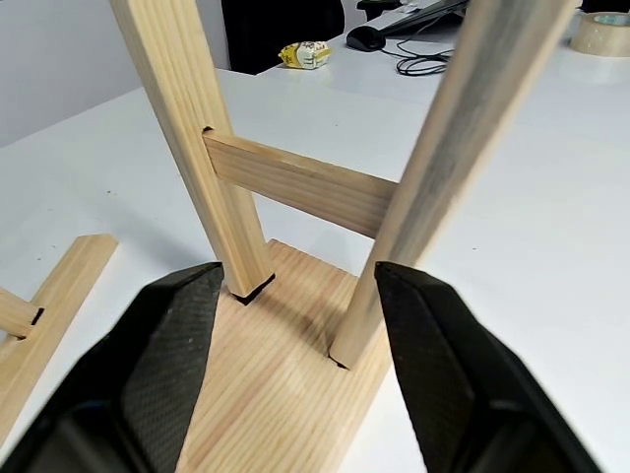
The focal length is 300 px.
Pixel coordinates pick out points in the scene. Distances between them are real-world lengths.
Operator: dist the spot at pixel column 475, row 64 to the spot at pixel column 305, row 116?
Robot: approx. 45.1cm
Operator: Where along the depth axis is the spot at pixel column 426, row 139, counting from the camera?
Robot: approx. 9.0cm
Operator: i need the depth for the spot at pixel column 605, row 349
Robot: approx. 19.3cm
